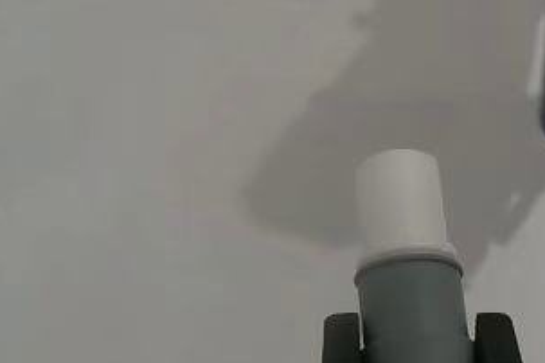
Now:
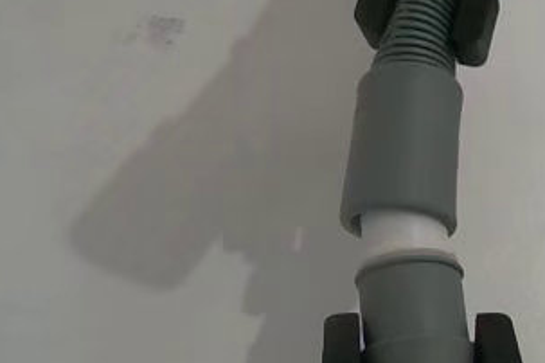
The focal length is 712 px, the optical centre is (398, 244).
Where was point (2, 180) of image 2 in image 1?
[151, 122]
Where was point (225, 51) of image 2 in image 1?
[358, 11]
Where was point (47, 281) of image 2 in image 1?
[191, 215]
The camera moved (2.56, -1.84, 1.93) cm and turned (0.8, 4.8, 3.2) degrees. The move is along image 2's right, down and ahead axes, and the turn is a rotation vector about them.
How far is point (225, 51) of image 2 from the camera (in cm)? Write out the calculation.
In image 1: (358, 11)
Lens distortion: small
Without the rotation = (358, 11) rotated by (-0.8, -4.8, -3.2) degrees = (285, 24)
Parallax in x = 285 - 225 = 60 px
Pixels from centre = 285 - 398 = -113 px
Depth = (focal length × move right - pixels from centre × move ahead) / parallax = (712 × 2.56 - (-113) × 1.93) / 60 = (1822.72 - (-218.09)) / 60 = 2040.81 / 60 = 34.0 cm
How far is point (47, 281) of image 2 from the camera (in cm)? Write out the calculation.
In image 1: (191, 215)
Lens distortion: small
Without the rotation = (191, 215) rotated by (-0.8, -4.8, -3.2) degrees = (124, 238)
Parallax in x = 124 - 47 = 77 px
Pixels from centre = 124 - 398 = -274 px
Depth = (focal length × move right - pixels from centre × move ahead) / parallax = (712 × 2.56 - (-274) × 1.93) / 77 = (1822.72 - (-528.82)) / 77 = 2351.54 / 77 = 30.5 cm
